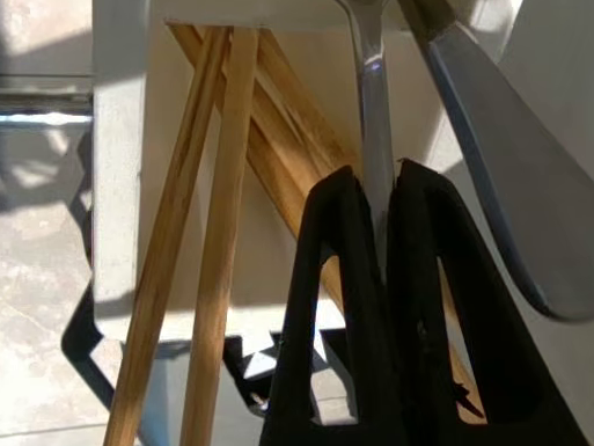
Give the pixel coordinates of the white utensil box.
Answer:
(119,34)

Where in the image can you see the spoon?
[374,94]

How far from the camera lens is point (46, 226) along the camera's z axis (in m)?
0.900

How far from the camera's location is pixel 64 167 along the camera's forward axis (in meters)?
0.853

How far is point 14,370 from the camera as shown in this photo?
41.25 inches

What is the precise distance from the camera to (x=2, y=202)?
86.5 cm

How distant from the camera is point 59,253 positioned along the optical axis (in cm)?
93.1

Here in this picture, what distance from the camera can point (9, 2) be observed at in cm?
71.3

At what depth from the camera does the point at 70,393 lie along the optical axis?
110.4 cm

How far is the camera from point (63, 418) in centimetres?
114.0
